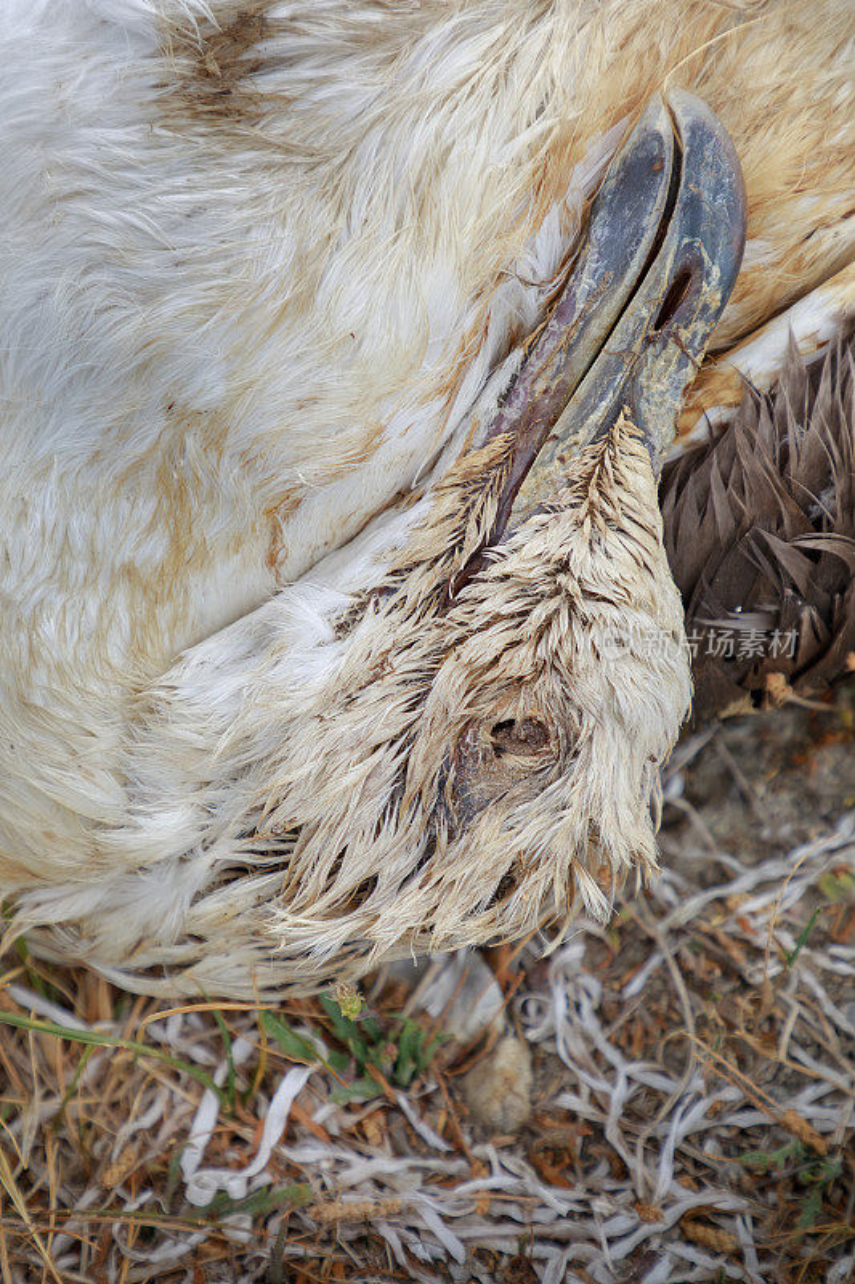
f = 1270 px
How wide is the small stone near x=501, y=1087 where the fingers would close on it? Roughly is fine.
10mm
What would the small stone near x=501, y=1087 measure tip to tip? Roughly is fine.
15mm
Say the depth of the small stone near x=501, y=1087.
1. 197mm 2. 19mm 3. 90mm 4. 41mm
1
